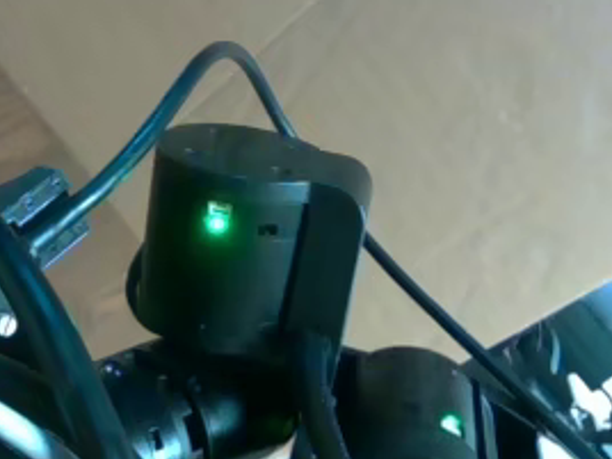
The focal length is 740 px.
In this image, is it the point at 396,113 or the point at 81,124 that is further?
the point at 81,124

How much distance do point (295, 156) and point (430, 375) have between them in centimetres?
9.6

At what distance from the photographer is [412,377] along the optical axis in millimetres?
265

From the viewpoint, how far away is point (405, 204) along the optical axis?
0.82 m

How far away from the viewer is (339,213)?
21.4cm

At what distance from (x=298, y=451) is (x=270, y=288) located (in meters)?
0.05

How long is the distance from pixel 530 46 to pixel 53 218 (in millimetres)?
665

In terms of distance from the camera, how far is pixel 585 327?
3314mm

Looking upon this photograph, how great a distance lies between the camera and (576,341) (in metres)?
3.33

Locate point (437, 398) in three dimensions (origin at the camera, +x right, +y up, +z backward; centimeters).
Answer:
(4.3, -5.7, -25.7)

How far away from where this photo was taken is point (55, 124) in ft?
2.86

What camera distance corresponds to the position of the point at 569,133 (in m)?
0.78

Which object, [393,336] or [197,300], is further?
[393,336]

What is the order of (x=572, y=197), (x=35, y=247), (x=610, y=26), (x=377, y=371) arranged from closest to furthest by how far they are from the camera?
(x=35, y=247) < (x=377, y=371) < (x=610, y=26) < (x=572, y=197)

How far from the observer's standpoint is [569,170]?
2.577 feet

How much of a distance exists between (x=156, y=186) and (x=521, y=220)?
64.8cm

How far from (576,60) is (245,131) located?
593mm

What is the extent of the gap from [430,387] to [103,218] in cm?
66.3

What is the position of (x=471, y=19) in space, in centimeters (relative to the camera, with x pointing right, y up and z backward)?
(15.4, 20.0, -75.9)

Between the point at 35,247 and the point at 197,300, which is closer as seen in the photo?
the point at 35,247

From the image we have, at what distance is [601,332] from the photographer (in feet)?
10.84

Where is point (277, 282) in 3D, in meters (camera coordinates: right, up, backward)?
(-0.009, -0.016, -0.221)

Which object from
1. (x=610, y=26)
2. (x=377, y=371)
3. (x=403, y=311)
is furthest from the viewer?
(x=403, y=311)
